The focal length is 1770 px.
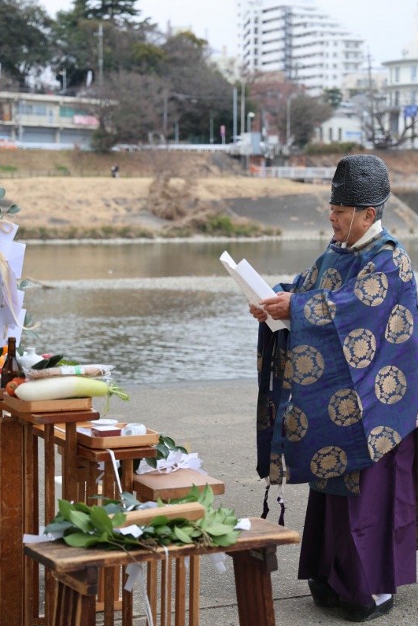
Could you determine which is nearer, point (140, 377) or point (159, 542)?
point (159, 542)

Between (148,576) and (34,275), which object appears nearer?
(148,576)

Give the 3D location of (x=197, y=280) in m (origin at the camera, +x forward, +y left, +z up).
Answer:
(45.15, 0.30, 0.84)

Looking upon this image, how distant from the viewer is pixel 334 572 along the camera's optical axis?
677cm

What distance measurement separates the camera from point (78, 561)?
15.0 ft

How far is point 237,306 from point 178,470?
29.4m

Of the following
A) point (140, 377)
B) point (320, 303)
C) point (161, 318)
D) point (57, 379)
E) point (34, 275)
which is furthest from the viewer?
point (34, 275)

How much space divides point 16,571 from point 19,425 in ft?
1.53

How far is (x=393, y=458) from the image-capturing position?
674cm

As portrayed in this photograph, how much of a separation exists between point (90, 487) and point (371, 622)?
1312 millimetres

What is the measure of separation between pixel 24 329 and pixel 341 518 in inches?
56.5

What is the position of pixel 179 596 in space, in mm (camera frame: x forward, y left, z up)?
(5839, 96, -940)

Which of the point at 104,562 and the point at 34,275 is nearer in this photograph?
the point at 104,562

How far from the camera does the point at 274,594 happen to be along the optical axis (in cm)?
721

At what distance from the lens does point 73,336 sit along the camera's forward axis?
27057 mm

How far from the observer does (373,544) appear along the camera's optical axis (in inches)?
263

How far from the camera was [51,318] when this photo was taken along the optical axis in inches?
1219

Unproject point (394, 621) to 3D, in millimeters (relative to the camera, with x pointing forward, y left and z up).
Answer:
(6750, -711, -1182)

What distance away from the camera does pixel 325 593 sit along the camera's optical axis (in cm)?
694

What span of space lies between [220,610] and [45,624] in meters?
1.20

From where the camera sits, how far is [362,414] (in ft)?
21.5

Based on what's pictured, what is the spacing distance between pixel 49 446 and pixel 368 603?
1.64 metres

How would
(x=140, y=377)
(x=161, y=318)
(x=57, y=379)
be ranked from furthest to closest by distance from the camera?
(x=161, y=318) → (x=140, y=377) → (x=57, y=379)
